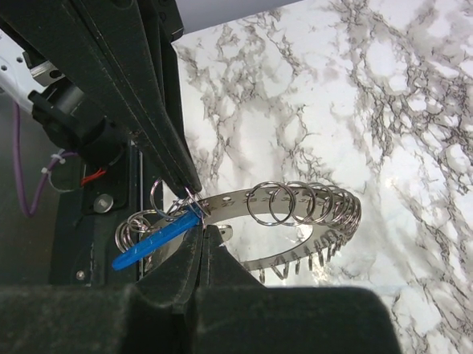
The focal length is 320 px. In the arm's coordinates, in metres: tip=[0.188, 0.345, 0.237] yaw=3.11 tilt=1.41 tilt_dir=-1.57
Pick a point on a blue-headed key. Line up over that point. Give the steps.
Blue-headed key: pixel (188, 221)
Where the gripper would land: (254, 312)
Error right in the picture: about -0.006 m
Error up in the picture: about 0.004 m
Picture right, in the arm's axes = (cos(yaw), sin(yaw)) = (cos(3.11), sin(3.11)) = (-1.000, 0.032)
Picture up, in the arm's axes = (-sin(yaw), cos(yaw)) = (-0.032, -1.000)
Move = error right * picture right + error up * picture up = -0.006 * (-1.000, 0.032) + 0.004 * (-0.032, -1.000) = (0.006, -0.004) m
Target = tip + move = (0.188, 0.345) + (0.006, -0.004) = (0.194, 0.341) m
Distance to move = sqrt(0.006^2 + (-0.004)^2) = 0.007 m
Lined up before the move (within 0.02 m)? 0.007 < 0.02, so yes
